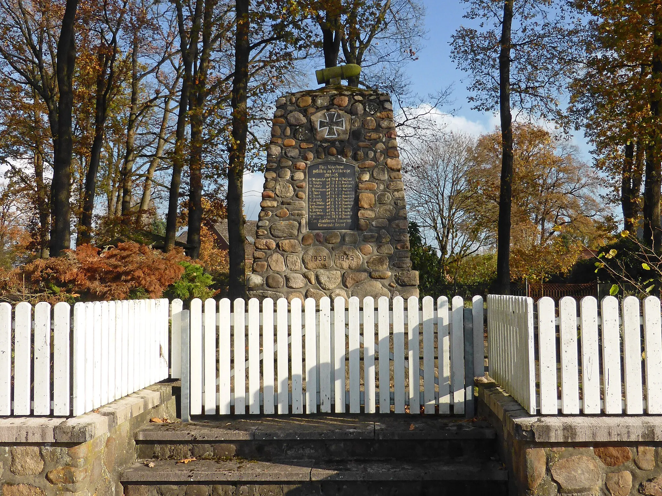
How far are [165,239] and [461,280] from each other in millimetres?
12025

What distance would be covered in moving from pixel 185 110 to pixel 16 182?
10.4m

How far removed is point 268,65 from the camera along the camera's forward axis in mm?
15602

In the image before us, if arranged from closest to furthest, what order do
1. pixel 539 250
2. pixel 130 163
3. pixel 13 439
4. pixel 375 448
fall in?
pixel 13 439, pixel 375 448, pixel 130 163, pixel 539 250

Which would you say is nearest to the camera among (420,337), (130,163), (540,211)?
(420,337)

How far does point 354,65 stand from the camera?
8336mm

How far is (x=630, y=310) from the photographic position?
12.5 feet

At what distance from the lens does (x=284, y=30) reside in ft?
47.4

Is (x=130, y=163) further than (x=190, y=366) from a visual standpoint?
Yes

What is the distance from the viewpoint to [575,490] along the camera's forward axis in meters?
3.64

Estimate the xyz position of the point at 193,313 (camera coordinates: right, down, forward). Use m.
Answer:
(-1.21, 0.58, 5.00)

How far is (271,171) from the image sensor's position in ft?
25.4

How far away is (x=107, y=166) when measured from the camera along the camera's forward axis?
24.2 m

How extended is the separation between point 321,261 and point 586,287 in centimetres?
1292

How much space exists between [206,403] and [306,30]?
11562 mm

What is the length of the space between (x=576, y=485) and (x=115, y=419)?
3173 millimetres

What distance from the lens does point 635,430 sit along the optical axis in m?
3.61

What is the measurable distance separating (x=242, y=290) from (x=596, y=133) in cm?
1025

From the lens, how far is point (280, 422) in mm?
4797

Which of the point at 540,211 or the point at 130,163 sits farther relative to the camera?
the point at 540,211

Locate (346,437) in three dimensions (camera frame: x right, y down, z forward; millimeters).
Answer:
(119, 1497, 4477)

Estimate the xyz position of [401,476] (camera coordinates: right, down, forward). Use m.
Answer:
(0.51, 1.66, 4.11)

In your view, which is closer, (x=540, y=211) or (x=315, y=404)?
(x=315, y=404)
